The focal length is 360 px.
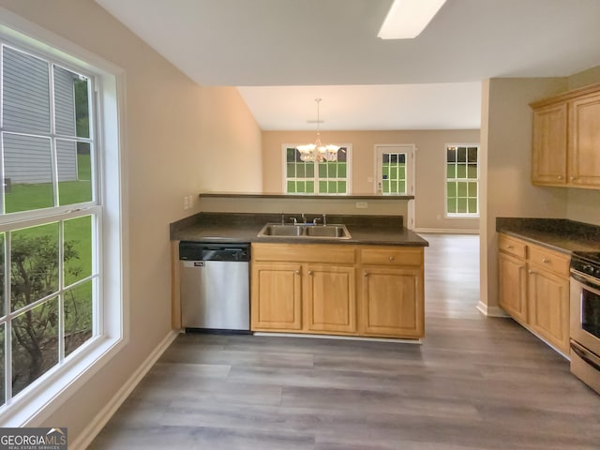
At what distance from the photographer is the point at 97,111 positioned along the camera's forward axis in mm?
2029

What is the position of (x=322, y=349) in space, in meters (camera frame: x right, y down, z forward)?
(0.17, 0.98, 2.83)

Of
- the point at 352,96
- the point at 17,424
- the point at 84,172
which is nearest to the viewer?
the point at 17,424

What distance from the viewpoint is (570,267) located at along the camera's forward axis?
7.88 feet

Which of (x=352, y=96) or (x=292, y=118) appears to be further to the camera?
(x=292, y=118)

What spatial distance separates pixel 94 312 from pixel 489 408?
2.38m

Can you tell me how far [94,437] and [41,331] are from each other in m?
0.63

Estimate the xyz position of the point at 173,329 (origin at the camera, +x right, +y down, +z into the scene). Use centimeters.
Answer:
(-107, 89, 303)

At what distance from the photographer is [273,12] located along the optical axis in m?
2.04

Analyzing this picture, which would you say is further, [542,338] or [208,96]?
[208,96]

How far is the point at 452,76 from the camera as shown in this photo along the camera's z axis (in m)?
3.16

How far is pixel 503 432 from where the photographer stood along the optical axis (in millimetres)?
1881

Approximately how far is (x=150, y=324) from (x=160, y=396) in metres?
0.58

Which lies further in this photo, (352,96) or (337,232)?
(352,96)

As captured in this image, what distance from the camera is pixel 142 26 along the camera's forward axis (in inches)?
86.2

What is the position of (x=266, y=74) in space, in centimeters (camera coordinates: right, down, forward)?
(-29, -133, 314)

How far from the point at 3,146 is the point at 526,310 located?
11.7 ft

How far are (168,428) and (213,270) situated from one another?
1277mm

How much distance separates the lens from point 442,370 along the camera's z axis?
2492 millimetres

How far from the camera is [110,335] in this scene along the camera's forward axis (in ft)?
7.09

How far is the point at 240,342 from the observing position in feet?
9.57

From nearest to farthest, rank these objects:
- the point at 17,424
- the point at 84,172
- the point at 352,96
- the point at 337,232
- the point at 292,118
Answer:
the point at 17,424 → the point at 84,172 → the point at 337,232 → the point at 352,96 → the point at 292,118

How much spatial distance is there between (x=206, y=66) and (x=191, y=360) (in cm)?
232
